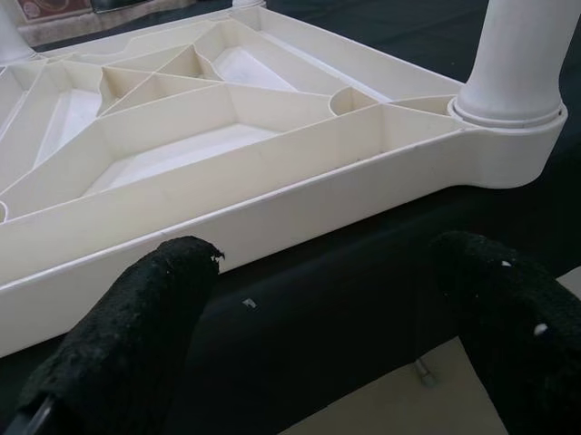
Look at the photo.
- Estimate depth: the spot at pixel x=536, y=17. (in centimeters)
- 14.9 cm.
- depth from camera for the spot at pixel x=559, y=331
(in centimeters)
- 5.9 cm.
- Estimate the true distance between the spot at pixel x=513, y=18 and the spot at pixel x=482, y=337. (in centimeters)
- 14.1 cm.
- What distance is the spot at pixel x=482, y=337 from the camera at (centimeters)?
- 7.7 cm.
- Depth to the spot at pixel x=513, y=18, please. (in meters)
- 0.153 m.
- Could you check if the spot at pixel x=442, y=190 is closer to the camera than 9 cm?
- No.
